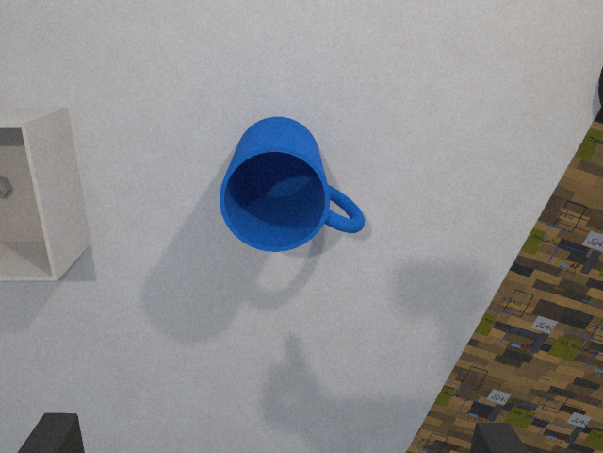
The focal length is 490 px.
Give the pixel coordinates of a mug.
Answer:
(281,189)

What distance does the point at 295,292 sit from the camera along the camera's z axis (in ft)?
1.475

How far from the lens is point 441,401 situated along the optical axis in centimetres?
165.9

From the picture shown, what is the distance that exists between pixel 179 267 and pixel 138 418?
18.5 cm

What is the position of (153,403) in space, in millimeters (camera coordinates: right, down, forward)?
(-153, 182, 494)

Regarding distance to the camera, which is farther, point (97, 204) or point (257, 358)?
point (257, 358)

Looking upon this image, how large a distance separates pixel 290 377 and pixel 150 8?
0.351 meters

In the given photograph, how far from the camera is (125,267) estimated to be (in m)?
0.435

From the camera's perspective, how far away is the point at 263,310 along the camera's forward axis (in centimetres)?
45.6

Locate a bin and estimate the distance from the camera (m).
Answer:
[12,220], 0.412 m

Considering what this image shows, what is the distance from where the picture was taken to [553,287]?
150.5 centimetres

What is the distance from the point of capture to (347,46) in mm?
371

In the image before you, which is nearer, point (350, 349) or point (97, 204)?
point (97, 204)

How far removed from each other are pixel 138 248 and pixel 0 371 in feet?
0.679

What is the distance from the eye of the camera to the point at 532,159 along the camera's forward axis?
0.409 metres

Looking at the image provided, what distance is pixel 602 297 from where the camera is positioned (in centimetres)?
152.3

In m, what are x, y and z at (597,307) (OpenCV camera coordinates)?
(0.888, 0.243, 1.535)

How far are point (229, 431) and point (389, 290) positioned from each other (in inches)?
9.02
